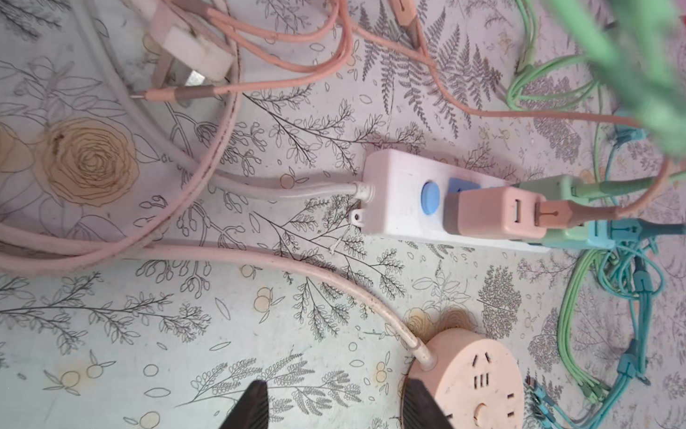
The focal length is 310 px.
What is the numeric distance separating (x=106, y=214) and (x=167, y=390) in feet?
0.286

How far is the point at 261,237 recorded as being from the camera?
183 millimetres

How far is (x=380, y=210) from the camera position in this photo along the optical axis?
0.641 ft

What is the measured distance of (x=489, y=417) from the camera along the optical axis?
0.746ft

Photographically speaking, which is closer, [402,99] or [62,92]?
[62,92]

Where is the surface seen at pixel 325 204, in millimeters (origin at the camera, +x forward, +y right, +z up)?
(204, -12, 5)

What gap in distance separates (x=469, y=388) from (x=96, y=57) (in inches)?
11.11

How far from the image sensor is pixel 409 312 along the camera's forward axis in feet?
0.768

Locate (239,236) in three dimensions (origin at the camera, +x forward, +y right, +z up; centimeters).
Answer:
(17.7, -5.9, -1.2)

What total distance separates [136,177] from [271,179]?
0.068 metres

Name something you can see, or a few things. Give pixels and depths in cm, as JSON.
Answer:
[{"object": "round pink socket", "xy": [470, 403], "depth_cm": 22.0}, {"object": "white power strip", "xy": [402, 209], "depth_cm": 19.6}, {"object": "white plug", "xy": [188, 48], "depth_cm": 13.7}]

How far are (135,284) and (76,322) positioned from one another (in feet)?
0.087

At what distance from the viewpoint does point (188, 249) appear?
0.523 feet

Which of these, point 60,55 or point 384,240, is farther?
point 384,240

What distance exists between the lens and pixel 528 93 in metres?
0.318

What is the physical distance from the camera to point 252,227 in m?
0.181

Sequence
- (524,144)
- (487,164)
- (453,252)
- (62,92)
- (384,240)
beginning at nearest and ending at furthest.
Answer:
(62,92), (384,240), (453,252), (487,164), (524,144)

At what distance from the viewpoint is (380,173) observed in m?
0.198
